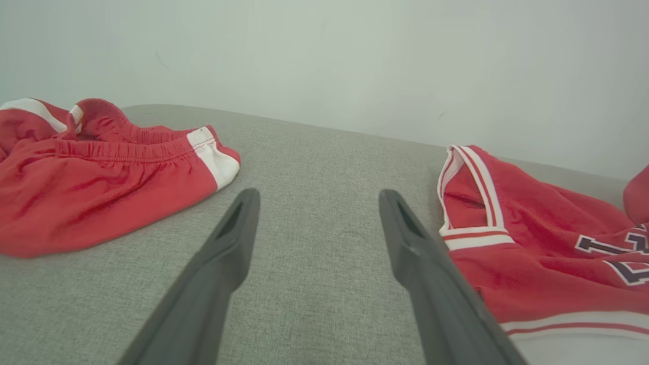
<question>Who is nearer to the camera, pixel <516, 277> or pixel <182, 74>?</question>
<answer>pixel <516, 277></answer>
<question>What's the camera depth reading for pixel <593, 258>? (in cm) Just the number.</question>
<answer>22.2</answer>
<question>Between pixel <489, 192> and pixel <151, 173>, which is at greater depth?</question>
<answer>pixel <489, 192></answer>
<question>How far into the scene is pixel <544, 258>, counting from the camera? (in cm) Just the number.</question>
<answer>22.5</answer>
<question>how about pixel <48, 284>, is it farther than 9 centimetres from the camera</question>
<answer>yep</answer>
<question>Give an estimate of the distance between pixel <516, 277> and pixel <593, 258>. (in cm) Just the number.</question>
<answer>7.5</answer>
